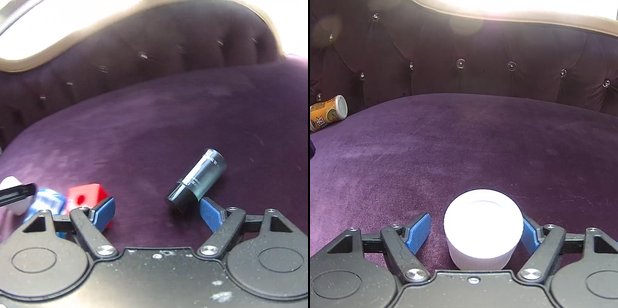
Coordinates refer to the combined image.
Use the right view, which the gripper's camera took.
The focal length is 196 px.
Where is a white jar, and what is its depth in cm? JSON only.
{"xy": [484, 231], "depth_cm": 10.2}
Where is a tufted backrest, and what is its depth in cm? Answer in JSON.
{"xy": [499, 57], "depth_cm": 30.9}
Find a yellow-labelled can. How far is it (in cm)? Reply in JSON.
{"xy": [327, 113], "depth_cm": 26.3}
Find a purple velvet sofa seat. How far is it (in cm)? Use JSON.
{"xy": [499, 147], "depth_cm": 21.9}
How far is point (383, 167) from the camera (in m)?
0.193
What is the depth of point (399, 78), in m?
0.321
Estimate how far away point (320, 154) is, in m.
0.207
